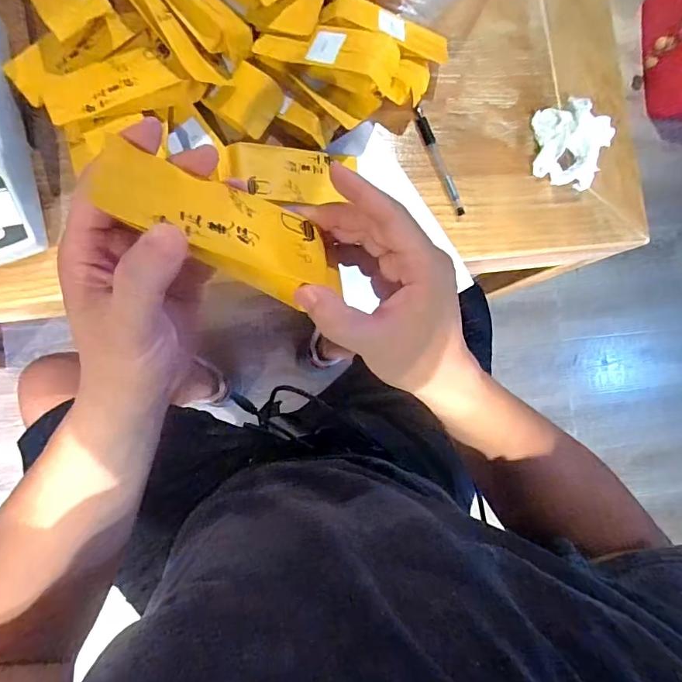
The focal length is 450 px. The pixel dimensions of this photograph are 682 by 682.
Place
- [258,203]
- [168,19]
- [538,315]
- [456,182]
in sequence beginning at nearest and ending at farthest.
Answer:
1. [258,203]
2. [168,19]
3. [456,182]
4. [538,315]

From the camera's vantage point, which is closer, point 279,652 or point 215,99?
point 279,652

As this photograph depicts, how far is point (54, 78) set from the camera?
0.410 m

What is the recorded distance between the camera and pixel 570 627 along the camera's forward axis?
21.2 centimetres

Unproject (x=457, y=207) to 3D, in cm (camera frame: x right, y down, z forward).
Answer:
(12.8, -14.7, 49.1)

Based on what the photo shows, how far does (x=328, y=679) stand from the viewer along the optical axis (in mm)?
186

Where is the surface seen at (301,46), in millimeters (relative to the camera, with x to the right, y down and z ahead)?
(-38, -288, 437)

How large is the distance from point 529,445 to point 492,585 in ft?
0.360

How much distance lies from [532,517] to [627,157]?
0.434 meters

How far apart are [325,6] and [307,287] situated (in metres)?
0.367

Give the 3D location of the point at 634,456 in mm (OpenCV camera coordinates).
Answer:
(1048, 413, 1596)

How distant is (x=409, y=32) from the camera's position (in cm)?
47.6

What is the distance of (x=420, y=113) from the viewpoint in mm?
497

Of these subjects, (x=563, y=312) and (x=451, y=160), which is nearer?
(x=451, y=160)

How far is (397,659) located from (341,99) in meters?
0.456

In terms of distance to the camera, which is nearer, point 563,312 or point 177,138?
point 177,138

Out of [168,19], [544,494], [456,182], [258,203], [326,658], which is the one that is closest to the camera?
[326,658]

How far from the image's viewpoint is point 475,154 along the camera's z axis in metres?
0.503

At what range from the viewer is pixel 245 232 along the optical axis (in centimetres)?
23.8

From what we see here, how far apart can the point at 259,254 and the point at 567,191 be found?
431mm

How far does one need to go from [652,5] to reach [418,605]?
190.5 cm

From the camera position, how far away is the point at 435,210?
19.11 inches

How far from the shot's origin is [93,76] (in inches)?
15.89
